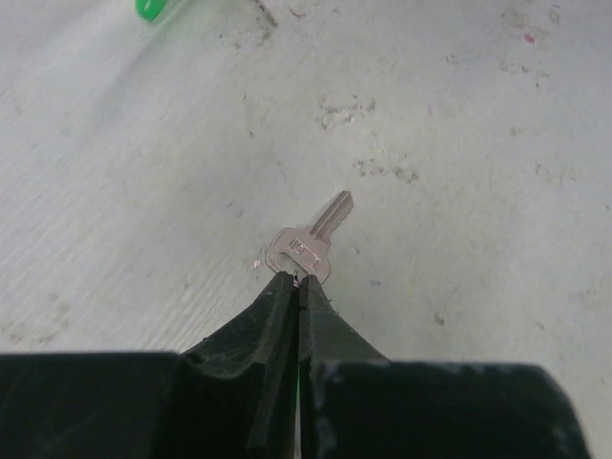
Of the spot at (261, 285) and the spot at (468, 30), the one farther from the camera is the spot at (468, 30).
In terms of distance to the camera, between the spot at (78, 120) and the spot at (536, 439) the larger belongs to the spot at (78, 120).
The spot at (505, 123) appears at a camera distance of 19.5 centimeters.
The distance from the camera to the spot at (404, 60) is 19.8 centimeters.
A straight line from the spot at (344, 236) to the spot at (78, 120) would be 12.6 centimeters long.
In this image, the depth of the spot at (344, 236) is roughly 17.8 centimeters.
